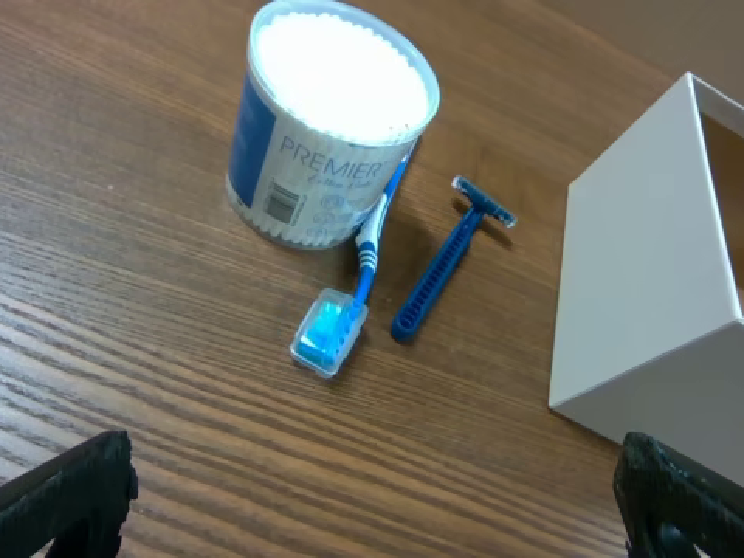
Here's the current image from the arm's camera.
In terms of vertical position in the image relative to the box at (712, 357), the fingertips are further down.
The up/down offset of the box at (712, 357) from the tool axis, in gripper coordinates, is 3.7 cm down.
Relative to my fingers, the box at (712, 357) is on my right.
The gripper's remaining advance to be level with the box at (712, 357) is 8.6 cm.
